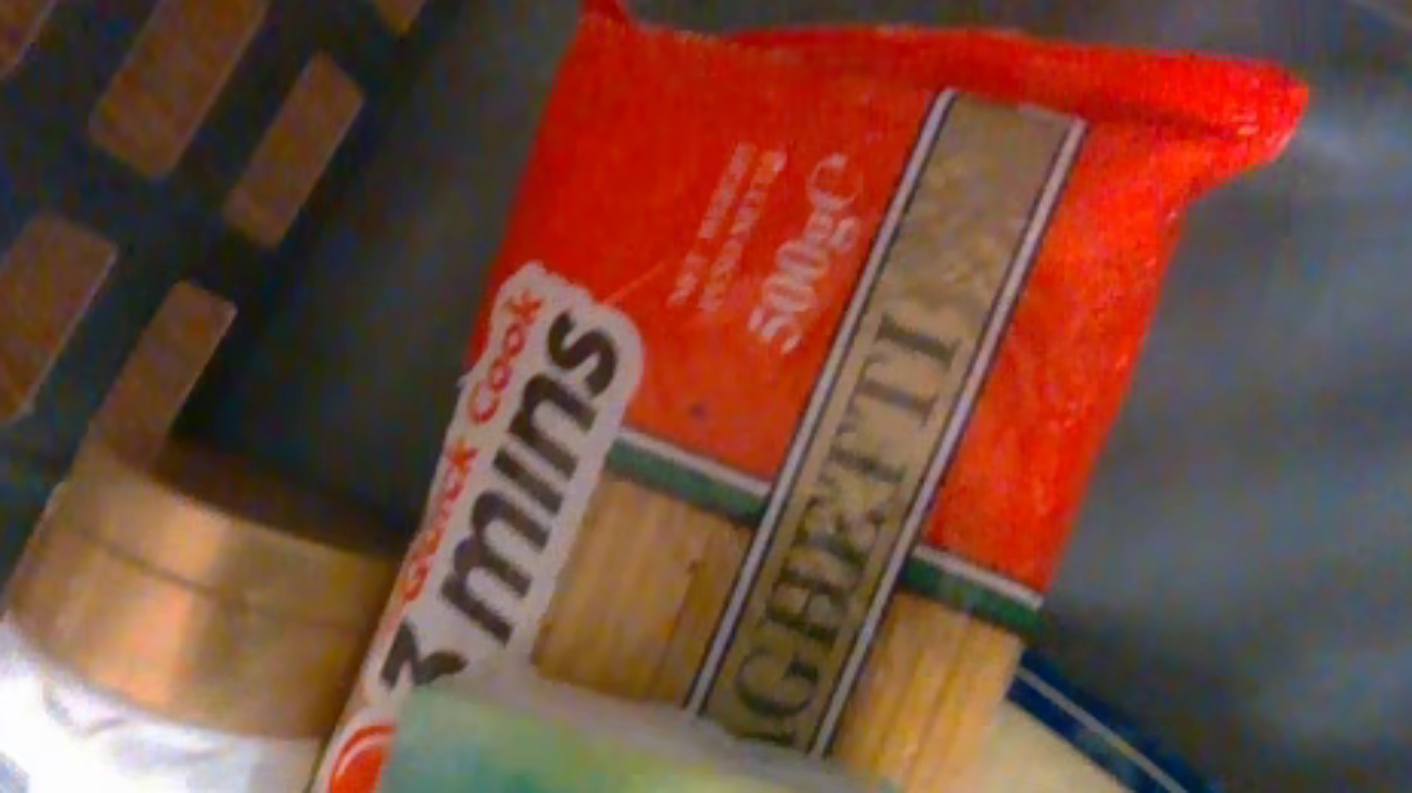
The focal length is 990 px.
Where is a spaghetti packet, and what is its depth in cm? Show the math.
Pixel: (846, 221)
Endpoints: (440, 465), (1009, 666)
Apparent size = √((1009 - 440)² + (666 - 465)²) = 603 px
Actual size ≈ 7.1 cm
Depth = focal length × actual size / apparent size = 990 × 7.1 / 603 = 11.7 cm
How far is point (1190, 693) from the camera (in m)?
0.14
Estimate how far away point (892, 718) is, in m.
0.11
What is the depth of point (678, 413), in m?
0.11
